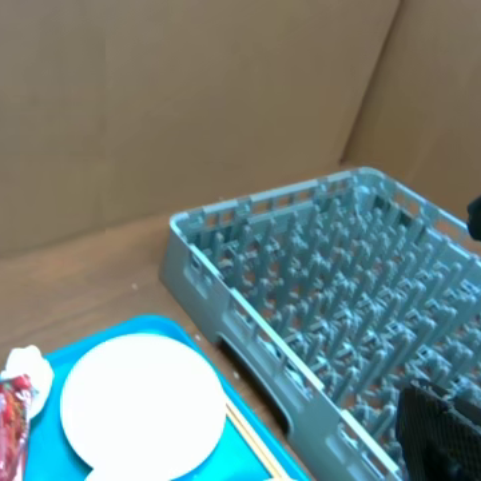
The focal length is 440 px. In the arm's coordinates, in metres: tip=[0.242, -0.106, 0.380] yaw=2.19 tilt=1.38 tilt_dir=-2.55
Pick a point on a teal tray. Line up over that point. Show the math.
Teal tray: at (50, 454)
Spot straight below the gripper: below the image
Gap right in the image ≈ -0.094 m
Gap up in the image ≈ 0.173 m
Image right, in the arm's axes = (cos(yaw), sin(yaw)) = (cos(2.19), sin(2.19)) = (-0.580, 0.814)
Image up, in the arm's axes = (-sin(yaw), cos(yaw)) = (-0.814, -0.580)
Move = gap right × image right + gap up × image up = -0.094 × (-0.580, 0.814) + 0.173 × (-0.814, -0.580) = (-0.086, -0.177) m
Goal = tip + move = (0.242, -0.106) + (-0.086, -0.177) = (0.156, -0.283) m
Length of the move = √((-0.086)² + (-0.177)²) = 0.197 m
Lined up already (within 0.02 m)? 0.197 ≥ 0.02, so no
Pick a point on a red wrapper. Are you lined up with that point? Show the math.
Red wrapper: at (2, 452)
Spot straight below the gripper: below the image
Gap right in the image ≈ -0.138 m
Gap up in the image ≈ 0.160 m
Image right, in the arm's axes = (cos(yaw), sin(yaw)) = (cos(2.19), sin(2.19)) = (-0.580, 0.814)
Image up, in the arm's axes = (-sin(yaw), cos(yaw)) = (-0.814, -0.580)
Move = gap right × image right + gap up × image up = -0.138 × (-0.580, 0.814) + 0.160 × (-0.814, -0.580) = (-0.050, -0.205) m
Goal = tip + move = (0.242, -0.106) + (-0.050, -0.205) = (0.192, -0.311) m
Length of the move = √((-0.050)² + (-0.205)²) = 0.211 m
Lined up (within 0.02 m)? 0.211 ≥ 0.02, so no
